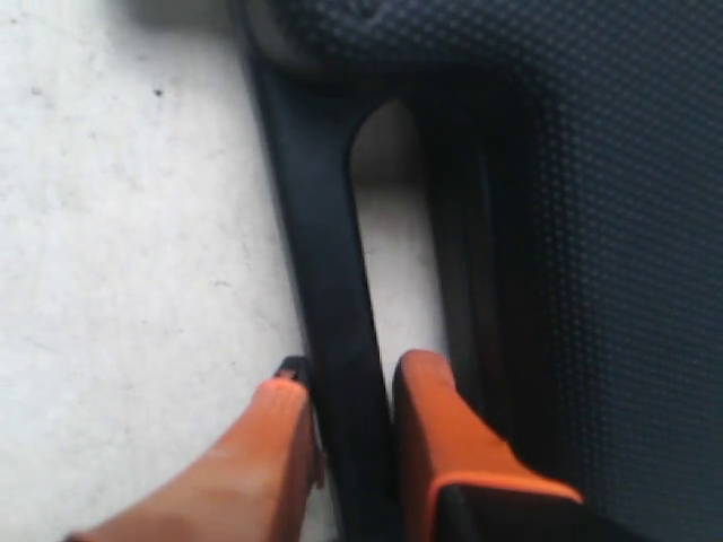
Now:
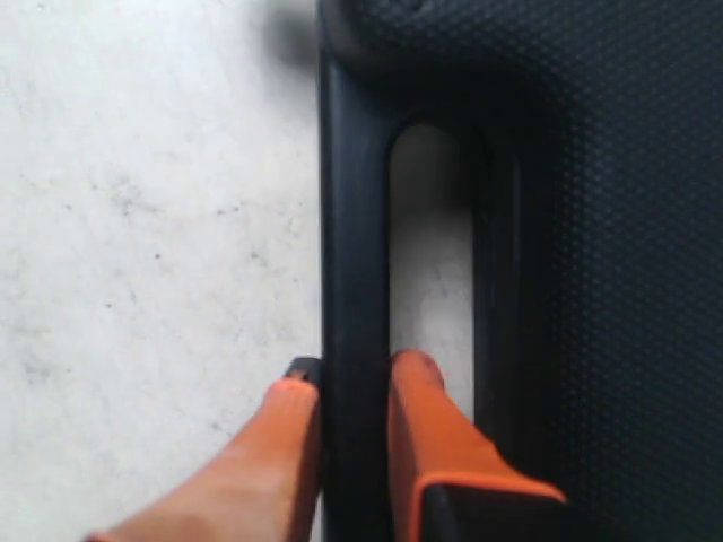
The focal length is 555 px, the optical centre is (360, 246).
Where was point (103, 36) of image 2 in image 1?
out of view
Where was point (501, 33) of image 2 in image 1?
moved
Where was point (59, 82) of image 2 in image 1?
out of view
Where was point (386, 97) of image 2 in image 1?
moved
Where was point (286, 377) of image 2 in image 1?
on the gripper
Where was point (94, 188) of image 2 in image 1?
out of view
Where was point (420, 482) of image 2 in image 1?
on the gripper
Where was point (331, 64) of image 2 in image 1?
moved
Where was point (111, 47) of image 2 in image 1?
out of view
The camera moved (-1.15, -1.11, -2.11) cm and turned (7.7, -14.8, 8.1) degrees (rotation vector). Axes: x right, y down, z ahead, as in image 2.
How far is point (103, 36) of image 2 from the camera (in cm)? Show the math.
Match in image 1: out of view, so can't triangulate
Estimated depth ≈ 14.7 cm
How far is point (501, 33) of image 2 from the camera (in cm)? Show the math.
Match in image 1: it moved, so can't triangulate
Estimated depth ≈ 9.2 cm
